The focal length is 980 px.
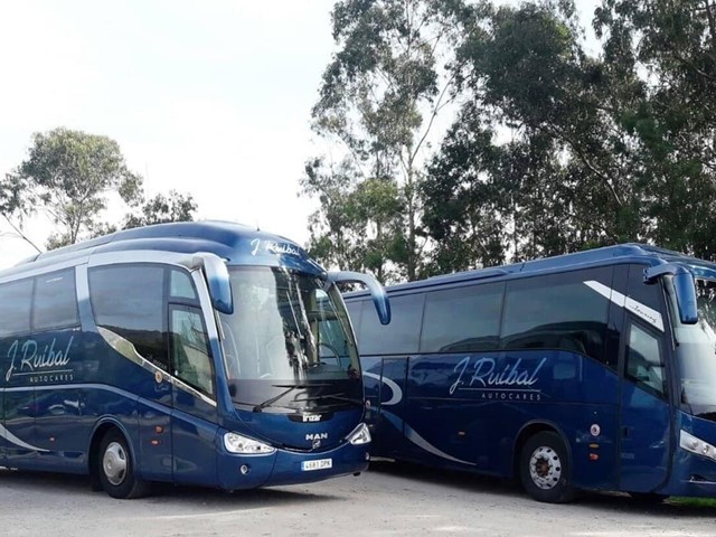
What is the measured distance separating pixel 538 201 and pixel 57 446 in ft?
68.2

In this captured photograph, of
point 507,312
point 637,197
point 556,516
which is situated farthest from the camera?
point 637,197

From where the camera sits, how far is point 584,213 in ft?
102

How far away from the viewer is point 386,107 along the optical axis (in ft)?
124

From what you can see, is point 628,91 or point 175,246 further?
point 628,91

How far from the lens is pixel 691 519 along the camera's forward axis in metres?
11.2

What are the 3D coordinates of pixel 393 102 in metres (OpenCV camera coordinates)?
(1.34, -6.33, 37.34)

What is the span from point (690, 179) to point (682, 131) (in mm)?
2577

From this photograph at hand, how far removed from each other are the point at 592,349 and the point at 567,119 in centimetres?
1873

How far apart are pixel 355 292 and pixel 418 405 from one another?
10.7 feet

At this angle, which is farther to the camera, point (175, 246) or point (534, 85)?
point (534, 85)

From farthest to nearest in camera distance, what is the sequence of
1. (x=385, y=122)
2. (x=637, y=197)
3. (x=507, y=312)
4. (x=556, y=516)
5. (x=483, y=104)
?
(x=385, y=122) → (x=483, y=104) → (x=637, y=197) → (x=507, y=312) → (x=556, y=516)

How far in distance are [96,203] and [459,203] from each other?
28.3m

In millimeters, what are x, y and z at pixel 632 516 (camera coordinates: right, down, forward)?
(3198, 2886, 11414)

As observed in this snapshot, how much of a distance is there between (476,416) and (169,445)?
4561 millimetres

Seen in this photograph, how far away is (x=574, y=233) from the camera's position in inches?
1224

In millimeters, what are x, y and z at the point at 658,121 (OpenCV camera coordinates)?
(7465, -3656, 24359)

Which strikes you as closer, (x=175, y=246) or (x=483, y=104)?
(x=175, y=246)

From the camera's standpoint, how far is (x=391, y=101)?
123 feet

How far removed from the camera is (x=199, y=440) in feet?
36.3

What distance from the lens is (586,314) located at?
12.1 metres

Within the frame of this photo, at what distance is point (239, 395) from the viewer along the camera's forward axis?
10906 mm

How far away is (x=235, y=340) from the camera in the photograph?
11031 mm
